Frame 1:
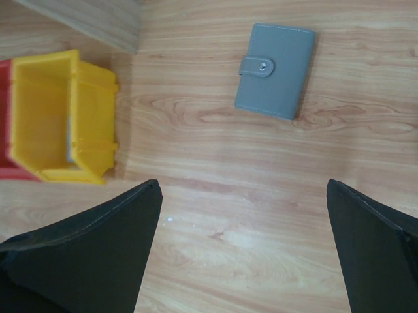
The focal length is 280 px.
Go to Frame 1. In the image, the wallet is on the right.
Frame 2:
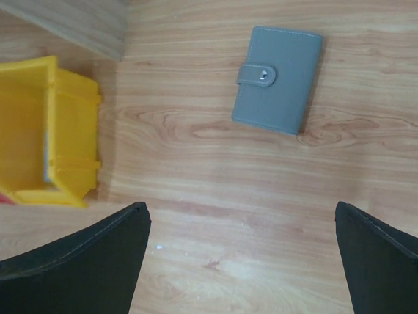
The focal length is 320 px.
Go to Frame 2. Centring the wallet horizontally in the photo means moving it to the left.
